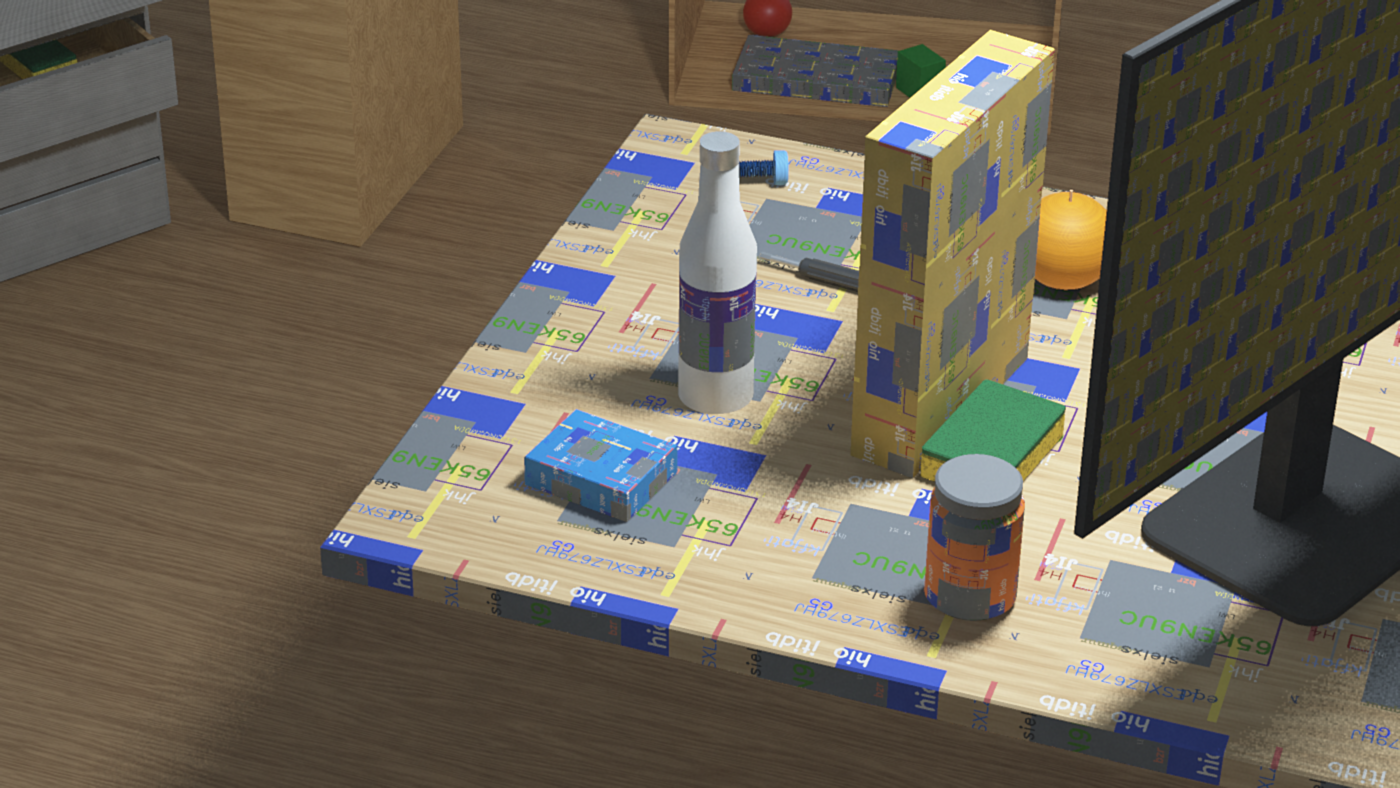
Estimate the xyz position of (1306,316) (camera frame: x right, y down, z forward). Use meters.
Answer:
(0.427, -0.055, 2.096)

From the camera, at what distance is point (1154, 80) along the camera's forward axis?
1812 millimetres

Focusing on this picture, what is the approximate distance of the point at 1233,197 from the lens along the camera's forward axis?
1.95 m

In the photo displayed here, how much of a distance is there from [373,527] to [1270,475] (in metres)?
0.67

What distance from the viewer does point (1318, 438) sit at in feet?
7.28

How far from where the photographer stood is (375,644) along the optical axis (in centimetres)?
322.7

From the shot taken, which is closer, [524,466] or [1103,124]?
[524,466]

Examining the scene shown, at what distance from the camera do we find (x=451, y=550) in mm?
2210

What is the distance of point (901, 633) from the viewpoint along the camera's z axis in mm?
2136

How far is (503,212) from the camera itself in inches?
156.08

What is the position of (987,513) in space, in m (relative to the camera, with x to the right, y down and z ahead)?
(0.202, 0.084, 2.089)

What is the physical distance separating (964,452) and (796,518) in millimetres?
140

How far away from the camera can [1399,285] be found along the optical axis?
2.19m

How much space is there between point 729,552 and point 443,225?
179.4cm

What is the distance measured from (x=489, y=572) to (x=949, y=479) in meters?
0.35

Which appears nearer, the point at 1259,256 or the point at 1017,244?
the point at 1259,256

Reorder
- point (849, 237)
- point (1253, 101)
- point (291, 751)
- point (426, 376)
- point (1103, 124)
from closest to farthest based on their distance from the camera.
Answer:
point (1253, 101) < point (849, 237) < point (291, 751) < point (426, 376) < point (1103, 124)
